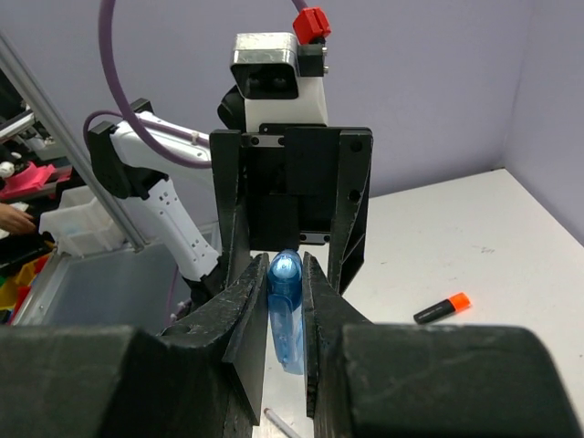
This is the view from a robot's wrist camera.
Is pixel [394, 213] nearer to the camera than pixel [45, 196], or the other way round? Answer: It's pixel [394, 213].
distance from camera to pixel [512, 183] (inches)? Round it. Answer: Close to 35 in.
Which is nearer to us in this shot, pixel [570, 84] or pixel [229, 182]? Answer: Pixel [229, 182].
Determine whether pixel [568, 184] is located at a distance greater than 50 in from the camera. (Y/N) Answer: N
Report the depth value at pixel [203, 60]. (Unit: inches) Round it. Answer: Looks like 28 in.
